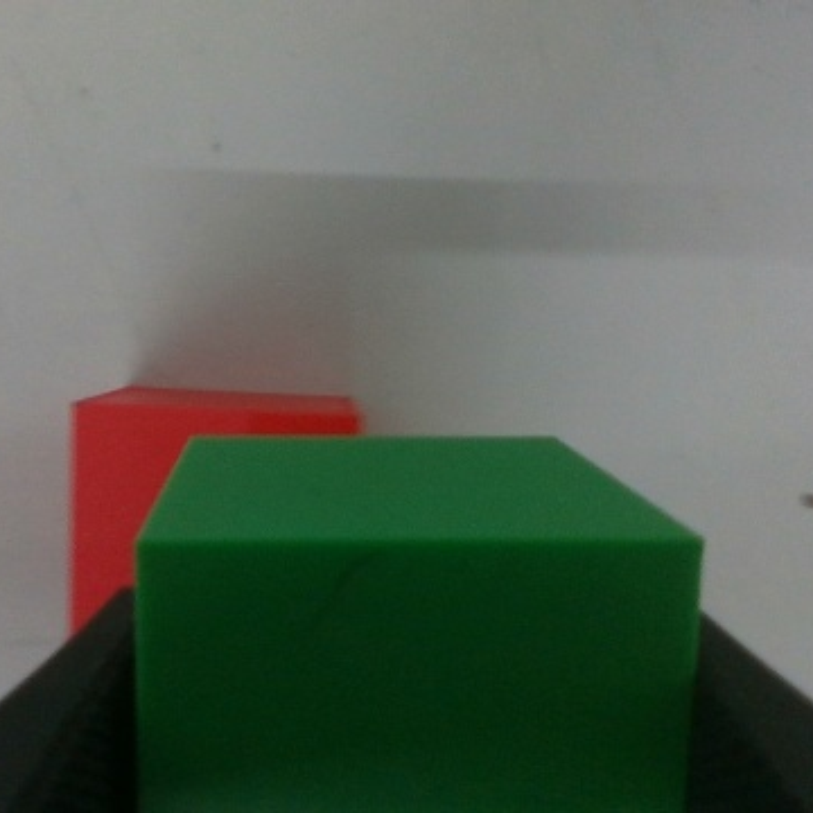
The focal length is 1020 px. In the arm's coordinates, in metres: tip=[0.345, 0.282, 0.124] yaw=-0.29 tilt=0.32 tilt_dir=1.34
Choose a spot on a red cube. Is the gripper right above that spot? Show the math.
Red cube: at (114, 493)
Where the gripper would land: (389, 676)
Error right in the image ~ -0.051 m
Error up in the image ~ 0.012 m
Image right, in the arm's axes = (cos(yaw), sin(yaw)) = (cos(-0.29), sin(-0.29)) = (0.958, -0.286)
Image up, in the arm's axes = (-sin(yaw), cos(yaw)) = (0.286, 0.958)
Move = error right * image right + error up * image up = -0.051 * (0.958, -0.286) + 0.012 * (0.286, 0.958) = (-0.045, 0.026) m
Target = tip + move = (0.345, 0.282) + (-0.045, 0.026) = (0.300, 0.308) m
Length of the move = sqrt((-0.045)**2 + 0.026**2) = 0.052 m
Lined up (within 0.02 m)? 0.052 >= 0.02, so no
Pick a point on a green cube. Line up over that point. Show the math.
Green cube: at (414, 615)
Where the gripper would land: (389, 676)
Error right in the image ~ 0.001 m
Error up in the image ~ 0.013 m
Image right, in the arm's axes = (cos(yaw), sin(yaw)) = (cos(-0.29), sin(-0.29)) = (0.958, -0.286)
Image up, in the arm's axes = (-sin(yaw), cos(yaw)) = (0.286, 0.958)
Move = error right * image right + error up * image up = 0.001 * (0.958, -0.286) + 0.013 * (0.286, 0.958) = (0.005, 0.012) m
Target = tip + move = (0.345, 0.282) + (0.005, 0.012) = (0.350, 0.294) m
Length of the move = sqrt(0.005**2 + 0.012**2) = 0.013 m
Lined up already (within 0.02 m)? 0.013 < 0.02, so yes
